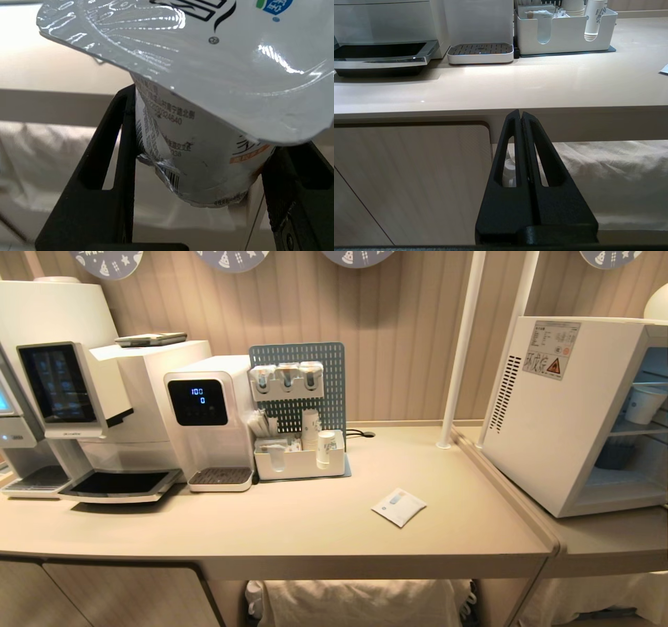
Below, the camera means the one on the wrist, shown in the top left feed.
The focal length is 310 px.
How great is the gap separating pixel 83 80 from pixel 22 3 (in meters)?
0.356

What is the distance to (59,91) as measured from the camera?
0.520 m

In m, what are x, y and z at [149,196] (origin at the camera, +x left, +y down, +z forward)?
(0.050, 0.201, 0.894)

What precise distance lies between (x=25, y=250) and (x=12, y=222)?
184 millimetres

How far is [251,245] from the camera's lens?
946 millimetres

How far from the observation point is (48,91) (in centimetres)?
52.2

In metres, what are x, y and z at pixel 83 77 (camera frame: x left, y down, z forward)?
(0.146, -0.083, 0.539)

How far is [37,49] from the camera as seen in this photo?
60.4 cm

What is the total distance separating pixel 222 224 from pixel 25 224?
2.233 feet

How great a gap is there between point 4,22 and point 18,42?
10.1cm

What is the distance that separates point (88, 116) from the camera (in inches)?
21.93

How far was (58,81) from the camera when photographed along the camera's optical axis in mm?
535

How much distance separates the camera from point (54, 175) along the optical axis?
94.1cm

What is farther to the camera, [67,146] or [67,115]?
[67,146]

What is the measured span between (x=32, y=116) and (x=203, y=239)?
25.28 inches

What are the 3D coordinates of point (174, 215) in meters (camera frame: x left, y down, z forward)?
(-0.019, 0.247, 0.877)

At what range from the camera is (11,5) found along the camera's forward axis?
2.399 feet

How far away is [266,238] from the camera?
897 mm

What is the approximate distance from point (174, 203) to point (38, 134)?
0.428m
